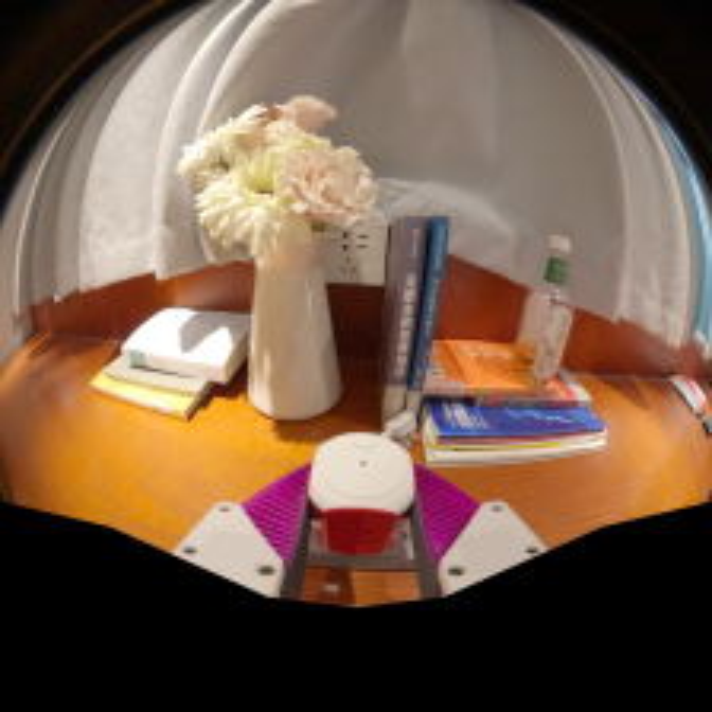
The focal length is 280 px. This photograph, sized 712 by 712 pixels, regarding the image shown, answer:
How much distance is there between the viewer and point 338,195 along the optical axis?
7.19 inches

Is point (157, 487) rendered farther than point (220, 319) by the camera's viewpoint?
No

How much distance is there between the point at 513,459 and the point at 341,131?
1.684 ft

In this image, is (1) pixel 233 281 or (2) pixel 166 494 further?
(1) pixel 233 281

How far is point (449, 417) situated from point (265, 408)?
0.22m

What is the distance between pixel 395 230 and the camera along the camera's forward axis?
270 millimetres

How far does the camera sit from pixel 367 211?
0.640 ft

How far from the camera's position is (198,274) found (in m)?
0.44

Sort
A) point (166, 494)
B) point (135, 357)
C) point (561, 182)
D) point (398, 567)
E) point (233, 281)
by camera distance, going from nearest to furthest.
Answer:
1. point (398, 567)
2. point (166, 494)
3. point (561, 182)
4. point (135, 357)
5. point (233, 281)

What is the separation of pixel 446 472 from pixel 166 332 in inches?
17.93

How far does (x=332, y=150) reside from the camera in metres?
0.19

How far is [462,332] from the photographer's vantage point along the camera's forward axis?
0.45m

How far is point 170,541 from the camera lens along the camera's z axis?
0.521ft

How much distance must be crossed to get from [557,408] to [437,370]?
7.90 inches

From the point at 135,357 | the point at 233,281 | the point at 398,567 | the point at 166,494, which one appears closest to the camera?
the point at 398,567

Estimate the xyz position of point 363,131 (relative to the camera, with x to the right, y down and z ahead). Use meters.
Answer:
(0.011, -0.344, 0.324)

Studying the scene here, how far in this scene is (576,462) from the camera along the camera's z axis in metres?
0.25

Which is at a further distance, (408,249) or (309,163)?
(408,249)

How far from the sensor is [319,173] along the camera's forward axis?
183mm

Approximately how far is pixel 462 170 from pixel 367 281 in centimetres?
25.0

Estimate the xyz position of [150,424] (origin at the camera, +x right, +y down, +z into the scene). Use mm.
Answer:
(-281, 95, 293)

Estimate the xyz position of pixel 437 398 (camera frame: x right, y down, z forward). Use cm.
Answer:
(10.4, 5.6, 34.6)

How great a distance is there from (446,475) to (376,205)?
356 mm
